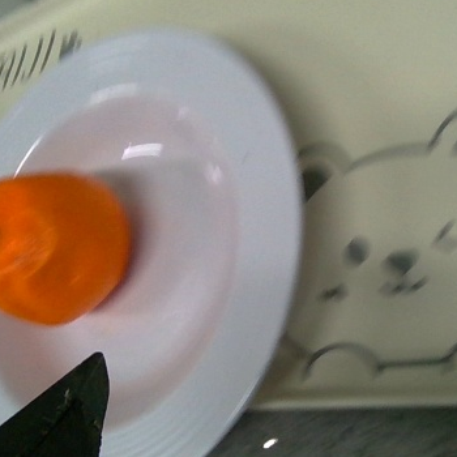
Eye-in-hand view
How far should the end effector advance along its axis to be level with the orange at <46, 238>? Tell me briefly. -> Around 119 mm to go.
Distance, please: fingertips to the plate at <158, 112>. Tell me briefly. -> Around 199 mm, I'd say.
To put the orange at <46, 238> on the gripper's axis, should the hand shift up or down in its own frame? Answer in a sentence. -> It's down.
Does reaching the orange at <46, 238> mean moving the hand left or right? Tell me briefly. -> Looks like left.
